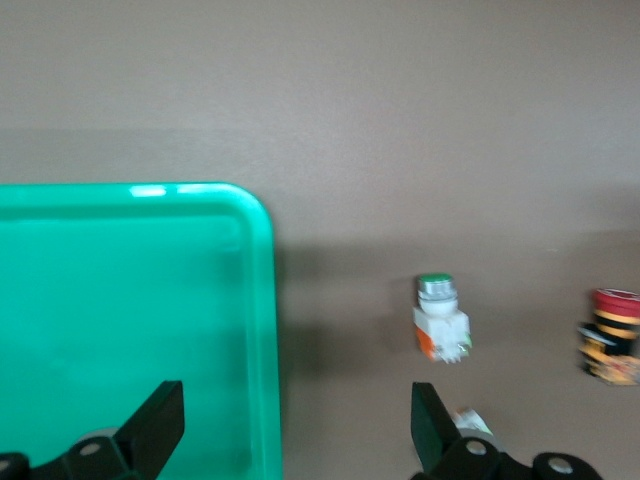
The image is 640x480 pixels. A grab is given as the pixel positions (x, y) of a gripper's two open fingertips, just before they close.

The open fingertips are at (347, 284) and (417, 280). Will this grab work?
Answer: No

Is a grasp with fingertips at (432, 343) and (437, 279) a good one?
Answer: No

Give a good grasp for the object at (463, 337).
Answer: [[403, 318], [465, 304]]

